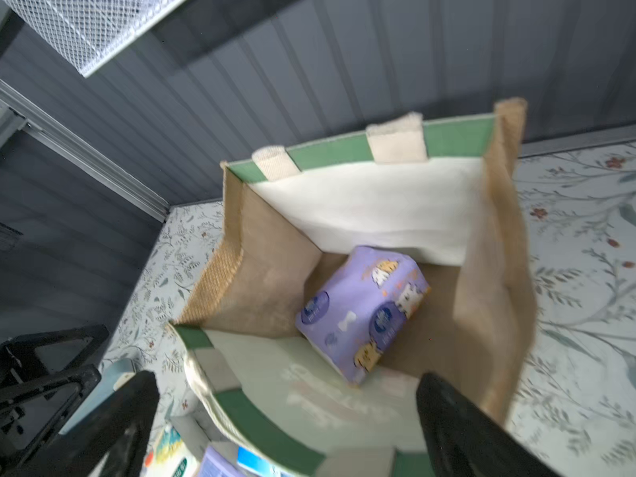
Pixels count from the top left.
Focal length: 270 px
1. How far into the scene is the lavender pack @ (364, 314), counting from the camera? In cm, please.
Depth: 28.7 cm.
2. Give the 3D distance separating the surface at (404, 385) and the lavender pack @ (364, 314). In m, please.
0.082 m
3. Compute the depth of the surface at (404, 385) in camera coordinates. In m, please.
It's roughly 0.293 m from the lens.
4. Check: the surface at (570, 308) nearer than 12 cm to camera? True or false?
False.
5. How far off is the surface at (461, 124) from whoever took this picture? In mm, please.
It's 169 mm away.
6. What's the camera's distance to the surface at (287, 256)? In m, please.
Looks like 0.329 m.
